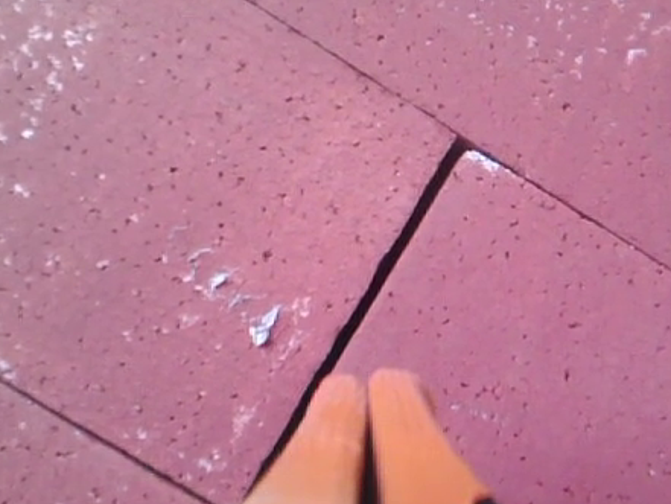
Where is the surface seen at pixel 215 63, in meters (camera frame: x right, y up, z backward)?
(-0.033, 0.052, -0.207)

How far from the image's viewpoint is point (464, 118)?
0.210 m

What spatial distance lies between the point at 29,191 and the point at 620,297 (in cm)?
16.2

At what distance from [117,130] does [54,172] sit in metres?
0.020

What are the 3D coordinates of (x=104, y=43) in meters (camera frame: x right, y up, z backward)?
(-0.062, 0.056, -0.205)

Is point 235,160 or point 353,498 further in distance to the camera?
point 235,160

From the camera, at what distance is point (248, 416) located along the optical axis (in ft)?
0.654

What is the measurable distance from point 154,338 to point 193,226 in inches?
1.22

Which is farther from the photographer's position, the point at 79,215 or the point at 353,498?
the point at 79,215

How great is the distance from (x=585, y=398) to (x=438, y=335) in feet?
0.144

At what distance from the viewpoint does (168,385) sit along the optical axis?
0.199m

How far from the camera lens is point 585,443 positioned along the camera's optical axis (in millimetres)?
203

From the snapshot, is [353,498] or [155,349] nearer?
[353,498]

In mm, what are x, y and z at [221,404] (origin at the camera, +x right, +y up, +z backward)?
(-30, -40, -199)

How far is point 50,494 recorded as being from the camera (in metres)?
0.194

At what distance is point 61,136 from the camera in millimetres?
203

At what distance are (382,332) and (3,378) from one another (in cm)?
9.7

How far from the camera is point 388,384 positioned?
0.362 ft

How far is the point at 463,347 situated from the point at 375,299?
0.027 m

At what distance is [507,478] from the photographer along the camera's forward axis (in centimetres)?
20.1

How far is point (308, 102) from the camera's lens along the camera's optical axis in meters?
0.207
